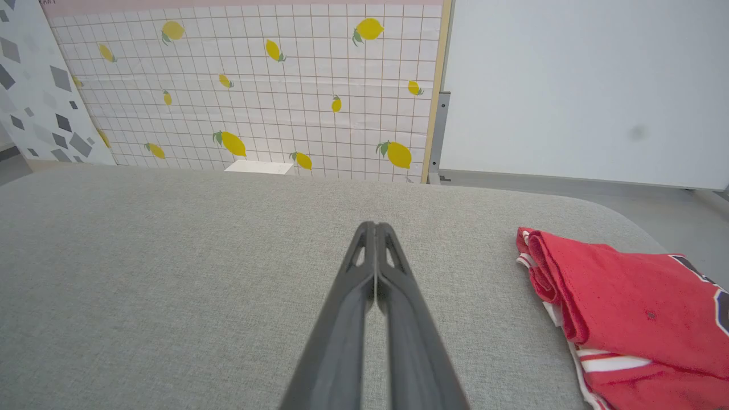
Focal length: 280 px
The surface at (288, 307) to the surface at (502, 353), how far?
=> About 17.5 centimetres, straight-line.
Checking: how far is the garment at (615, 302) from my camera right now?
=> It's roughly 21.9 centimetres from the lens.
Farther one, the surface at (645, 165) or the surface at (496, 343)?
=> It would be the surface at (645, 165).
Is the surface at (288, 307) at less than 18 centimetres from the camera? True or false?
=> False.
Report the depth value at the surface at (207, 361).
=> It's roughly 20.7 centimetres from the lens.
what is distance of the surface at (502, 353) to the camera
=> About 21.3 centimetres.
